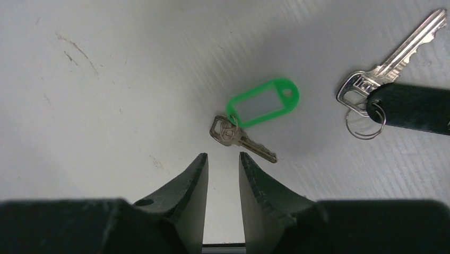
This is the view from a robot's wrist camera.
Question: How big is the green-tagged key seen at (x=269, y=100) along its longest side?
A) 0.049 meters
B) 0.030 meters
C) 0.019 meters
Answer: A) 0.049 meters

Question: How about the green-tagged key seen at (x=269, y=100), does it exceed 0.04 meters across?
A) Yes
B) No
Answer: B) No

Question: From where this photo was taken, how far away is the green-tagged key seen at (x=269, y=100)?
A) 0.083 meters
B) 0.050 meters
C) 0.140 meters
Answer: C) 0.140 meters

